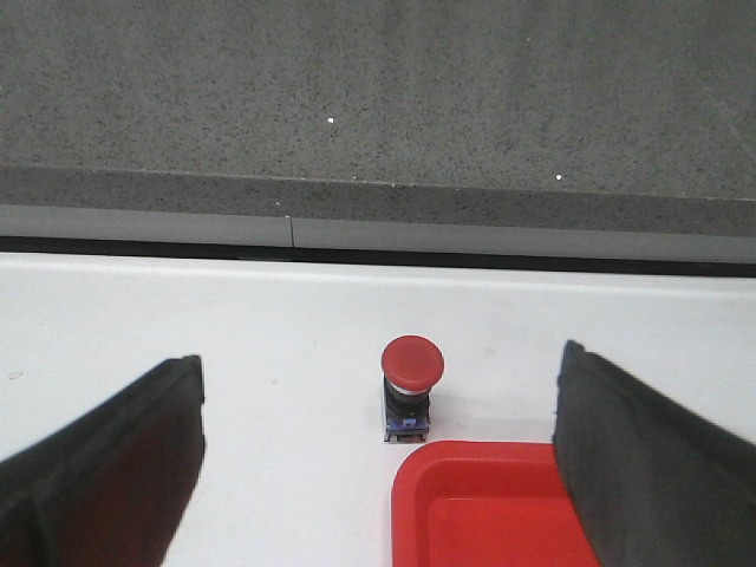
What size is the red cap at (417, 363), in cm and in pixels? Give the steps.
Real span ≈ 3.8 cm
Opposite edges: (382, 363), (443, 363)
Span in the image = 443 − 382 = 61 px
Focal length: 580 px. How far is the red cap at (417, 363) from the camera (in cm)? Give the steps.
Depth = focal length × real span ÷ span in the image = 580 × 3.8 ÷ 61 = 36.1 cm
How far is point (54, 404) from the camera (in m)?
0.406
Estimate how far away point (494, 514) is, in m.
0.366
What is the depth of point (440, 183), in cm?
43.9
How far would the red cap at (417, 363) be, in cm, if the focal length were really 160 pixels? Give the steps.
Depth = focal length × real span ÷ span in the image = 160 × 3.8 ÷ 61 = 10.0 cm
